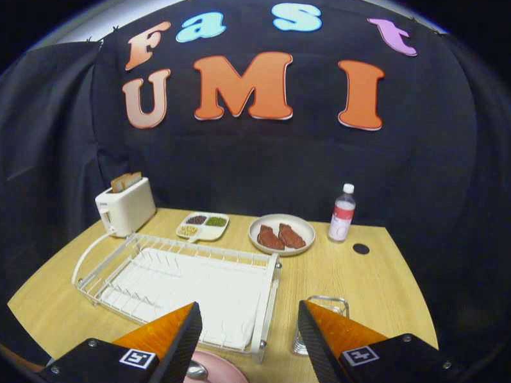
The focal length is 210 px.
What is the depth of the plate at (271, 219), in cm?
62.7
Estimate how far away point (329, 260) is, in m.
0.510
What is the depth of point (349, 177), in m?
0.636
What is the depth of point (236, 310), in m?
0.377
